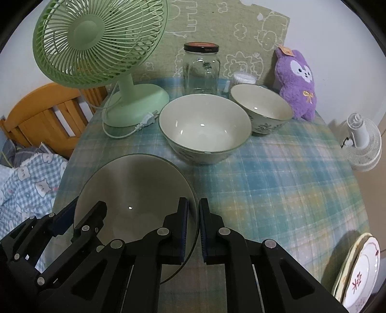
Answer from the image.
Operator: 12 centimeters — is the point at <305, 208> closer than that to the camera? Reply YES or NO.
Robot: NO.
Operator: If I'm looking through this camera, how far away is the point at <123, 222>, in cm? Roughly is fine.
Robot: Roughly 15 centimeters.
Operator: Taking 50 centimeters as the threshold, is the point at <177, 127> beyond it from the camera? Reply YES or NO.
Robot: NO.
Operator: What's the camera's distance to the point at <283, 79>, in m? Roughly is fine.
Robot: Roughly 0.29 meters.
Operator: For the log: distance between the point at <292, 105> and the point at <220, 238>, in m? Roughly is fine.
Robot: Roughly 0.39 meters.
